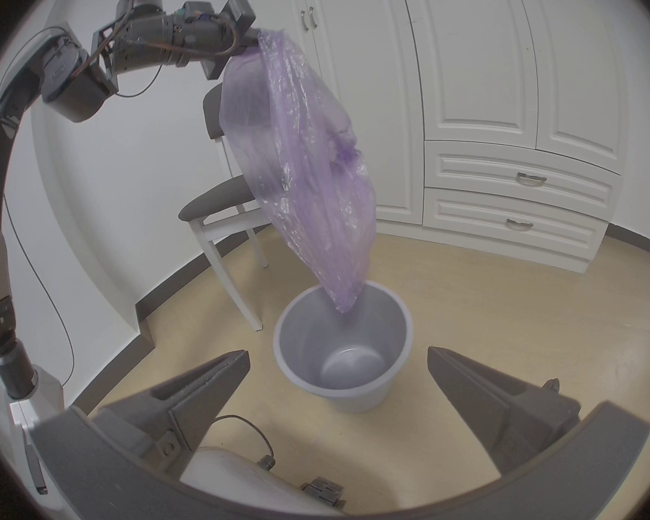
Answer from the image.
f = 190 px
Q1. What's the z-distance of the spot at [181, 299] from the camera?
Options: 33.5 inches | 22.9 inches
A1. 33.5 inches

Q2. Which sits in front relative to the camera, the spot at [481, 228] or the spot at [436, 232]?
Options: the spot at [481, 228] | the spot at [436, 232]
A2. the spot at [481, 228]

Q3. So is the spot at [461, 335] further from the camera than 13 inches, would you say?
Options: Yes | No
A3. Yes

